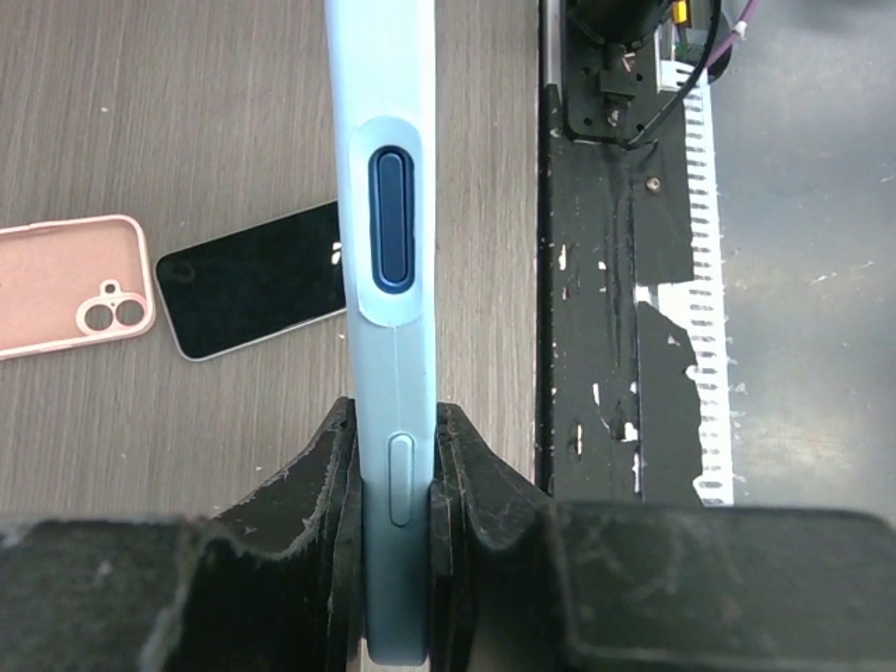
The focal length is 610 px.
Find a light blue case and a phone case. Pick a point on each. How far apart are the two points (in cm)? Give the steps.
Light blue case: at (380, 28), depth ≈ 6.7 cm
Phone case: at (25, 290), depth ≈ 35.9 cm
Offset in the image plane ≈ 22.7 cm
Depth offset = 35.9 − 6.7 = 29.2 cm
Distance = √(offset in the image plane² + depth offset²) = √(22.7² + 29.2²) = 37.0 cm
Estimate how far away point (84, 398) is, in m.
0.36
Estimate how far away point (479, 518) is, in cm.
7.6
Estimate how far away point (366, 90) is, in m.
0.07
